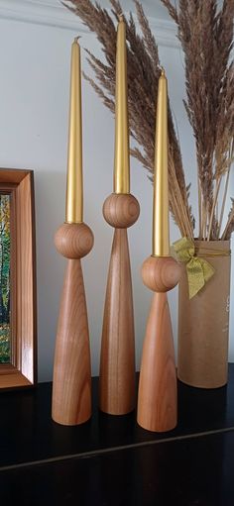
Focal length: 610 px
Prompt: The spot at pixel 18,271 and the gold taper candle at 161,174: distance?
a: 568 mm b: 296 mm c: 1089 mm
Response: b

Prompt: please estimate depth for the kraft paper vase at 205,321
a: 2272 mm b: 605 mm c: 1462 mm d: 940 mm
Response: d

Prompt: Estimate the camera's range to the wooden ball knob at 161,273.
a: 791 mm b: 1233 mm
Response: a

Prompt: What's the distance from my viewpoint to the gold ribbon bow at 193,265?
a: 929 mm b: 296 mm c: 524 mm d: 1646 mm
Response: a

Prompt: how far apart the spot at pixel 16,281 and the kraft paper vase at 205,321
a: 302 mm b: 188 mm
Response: a

